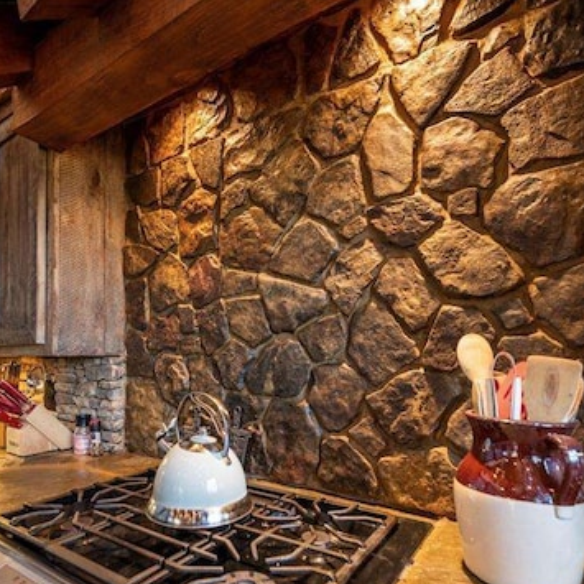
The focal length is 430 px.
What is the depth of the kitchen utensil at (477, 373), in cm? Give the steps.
Opposite edges: (468, 333), (495, 418)
Physical size ≈ 17.9 cm
Size in pixels = √((495 - 468)² + (418 - 333)²) = 89 px
Depth = focal length × physical size / size in pixels = 430 × 17.9 / 89 = 86.5 cm
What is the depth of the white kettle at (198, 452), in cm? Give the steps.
Opposite edges: (198, 391), (198, 529)
Physical size ≈ 30.4 cm
Size in pixels = 529 - 391 = 138 px
Depth = focal length × physical size / size in pixels = 430 × 30.4 / 138 = 94.7 cm
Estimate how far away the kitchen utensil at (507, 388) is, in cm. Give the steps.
Opposite edges: (508, 352), (508, 419)
Physical size ≈ 12.5 cm
Size in pixels = 419 - 352 = 67 px
Depth = focal length × physical size / size in pixels = 430 × 12.5 / 67 = 80.2 cm
